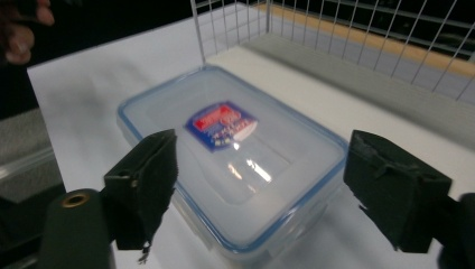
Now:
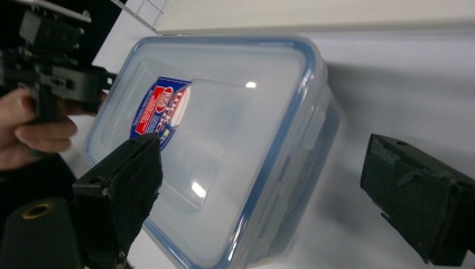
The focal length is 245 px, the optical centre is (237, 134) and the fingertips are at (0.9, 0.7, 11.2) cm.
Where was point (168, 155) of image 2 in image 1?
[224, 157]
